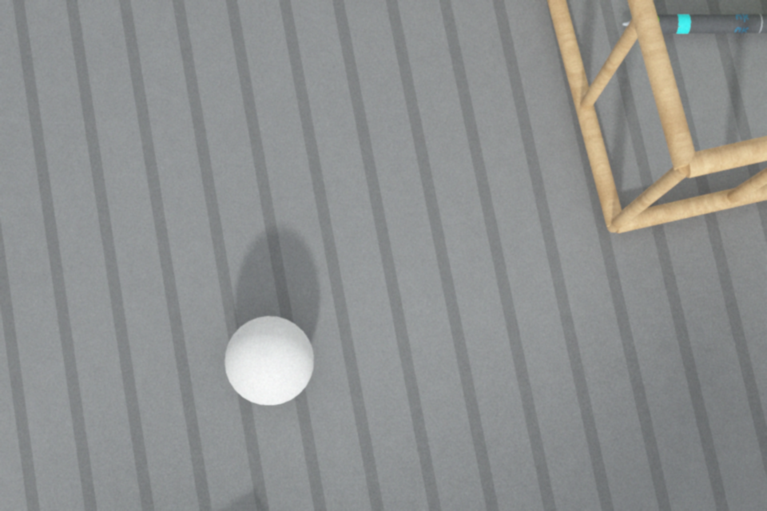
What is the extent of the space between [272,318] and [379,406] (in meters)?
0.059

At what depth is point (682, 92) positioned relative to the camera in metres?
0.447

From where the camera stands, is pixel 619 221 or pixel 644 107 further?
pixel 644 107

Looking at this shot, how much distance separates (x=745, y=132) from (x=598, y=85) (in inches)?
3.22

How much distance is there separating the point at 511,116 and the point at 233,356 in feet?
0.511

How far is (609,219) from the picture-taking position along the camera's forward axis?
0.431m

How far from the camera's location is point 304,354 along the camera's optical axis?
0.405 meters

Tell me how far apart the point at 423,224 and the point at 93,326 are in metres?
0.144

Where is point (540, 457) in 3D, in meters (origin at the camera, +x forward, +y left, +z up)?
(0.425, -0.064, -0.082)

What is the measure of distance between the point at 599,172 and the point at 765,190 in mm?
68

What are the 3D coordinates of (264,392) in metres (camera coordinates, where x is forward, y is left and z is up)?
(0.400, 0.045, -0.052)

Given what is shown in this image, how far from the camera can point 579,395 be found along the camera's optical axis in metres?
0.428

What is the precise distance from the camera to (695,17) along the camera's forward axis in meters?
0.444

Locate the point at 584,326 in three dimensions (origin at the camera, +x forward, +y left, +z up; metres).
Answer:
(0.433, -0.083, -0.029)

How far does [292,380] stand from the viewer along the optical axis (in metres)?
0.401

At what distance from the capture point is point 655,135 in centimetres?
44.5

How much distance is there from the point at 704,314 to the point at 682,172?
12.0 cm

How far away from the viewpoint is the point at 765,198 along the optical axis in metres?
0.433

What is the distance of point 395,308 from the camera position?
1.424 ft
